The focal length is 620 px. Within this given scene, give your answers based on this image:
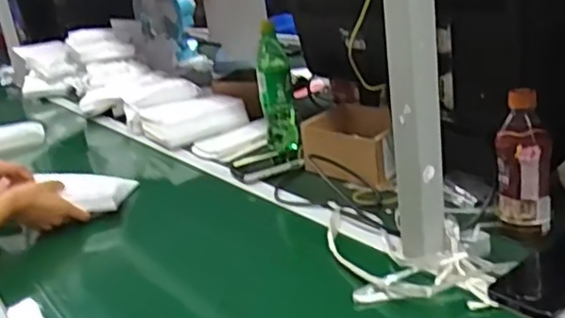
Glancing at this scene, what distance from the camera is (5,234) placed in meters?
1.065

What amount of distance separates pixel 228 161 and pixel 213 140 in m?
0.118

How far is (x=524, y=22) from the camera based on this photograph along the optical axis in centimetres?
82.2

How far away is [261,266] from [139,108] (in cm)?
48.1

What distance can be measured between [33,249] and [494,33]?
2.726 feet

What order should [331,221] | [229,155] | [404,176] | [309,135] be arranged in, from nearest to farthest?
1. [404,176]
2. [331,221]
3. [309,135]
4. [229,155]

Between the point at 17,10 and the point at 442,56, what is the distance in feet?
6.413

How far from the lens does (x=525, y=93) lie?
28.63 inches

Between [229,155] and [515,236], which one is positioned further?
[229,155]

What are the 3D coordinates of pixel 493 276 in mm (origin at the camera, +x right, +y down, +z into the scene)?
(233, 129, 684)

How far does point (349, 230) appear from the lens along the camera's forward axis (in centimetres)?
86.1

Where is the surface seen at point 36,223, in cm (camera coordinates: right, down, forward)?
(-38.2, 10.0, 97.2)

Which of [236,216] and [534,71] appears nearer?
[534,71]

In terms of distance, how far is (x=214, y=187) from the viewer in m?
1.326

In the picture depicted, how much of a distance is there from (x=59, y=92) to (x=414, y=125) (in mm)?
1664

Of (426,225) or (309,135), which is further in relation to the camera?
(309,135)

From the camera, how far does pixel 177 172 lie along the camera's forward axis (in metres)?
1.387

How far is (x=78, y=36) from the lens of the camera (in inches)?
70.26

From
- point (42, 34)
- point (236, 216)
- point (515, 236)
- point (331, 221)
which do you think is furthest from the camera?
point (42, 34)

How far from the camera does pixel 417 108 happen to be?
2.195ft

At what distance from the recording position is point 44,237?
1.089m

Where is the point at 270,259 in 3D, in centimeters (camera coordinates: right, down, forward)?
(-2.5, 21.6, 134.1)

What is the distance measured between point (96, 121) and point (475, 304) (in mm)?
1305
